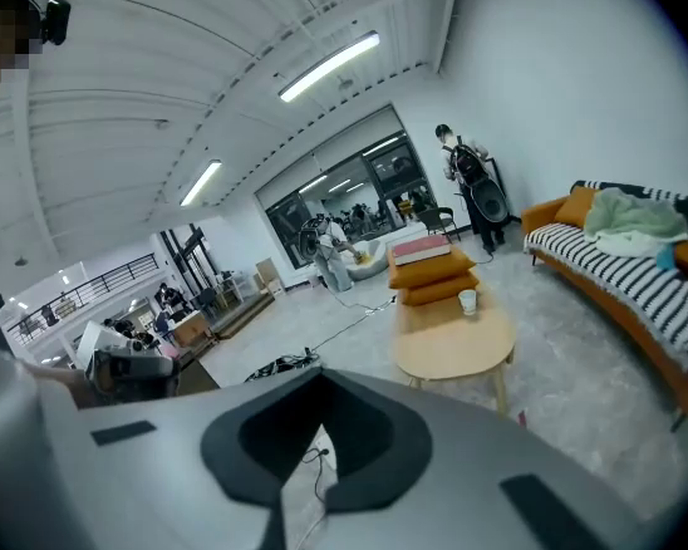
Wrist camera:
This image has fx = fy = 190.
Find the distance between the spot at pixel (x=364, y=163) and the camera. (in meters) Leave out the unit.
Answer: 3.326
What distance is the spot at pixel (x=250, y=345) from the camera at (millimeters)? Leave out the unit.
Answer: 2484
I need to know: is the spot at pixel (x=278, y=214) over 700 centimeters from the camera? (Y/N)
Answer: N.
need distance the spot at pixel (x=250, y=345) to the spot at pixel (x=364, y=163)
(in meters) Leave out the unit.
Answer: 3.714
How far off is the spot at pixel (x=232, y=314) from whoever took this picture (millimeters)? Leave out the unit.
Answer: 3801
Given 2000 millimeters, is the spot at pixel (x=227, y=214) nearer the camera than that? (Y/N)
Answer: N.
